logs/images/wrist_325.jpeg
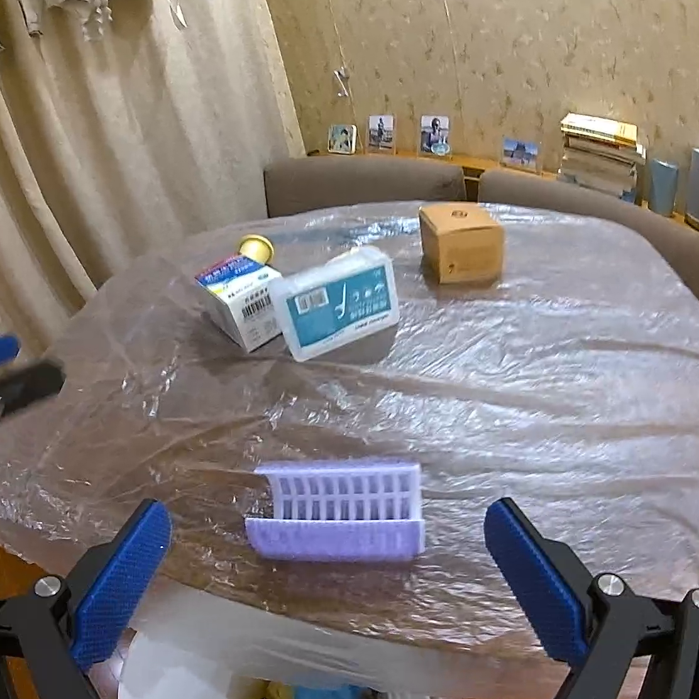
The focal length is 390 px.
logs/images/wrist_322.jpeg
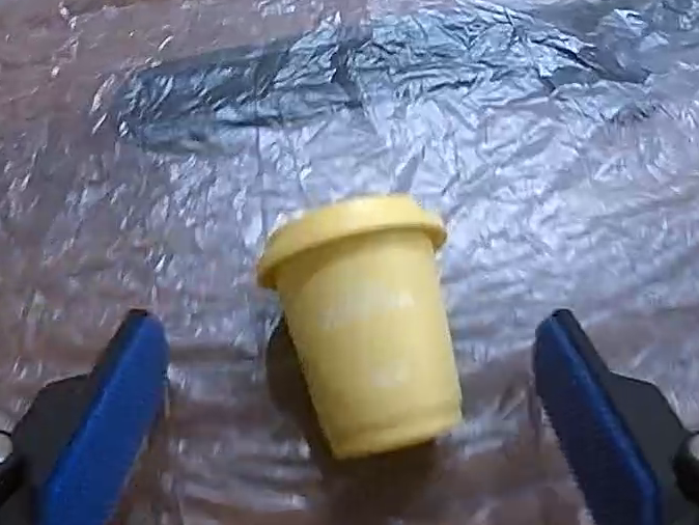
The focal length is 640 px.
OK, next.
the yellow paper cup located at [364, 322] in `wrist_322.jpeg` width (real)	28 mm.
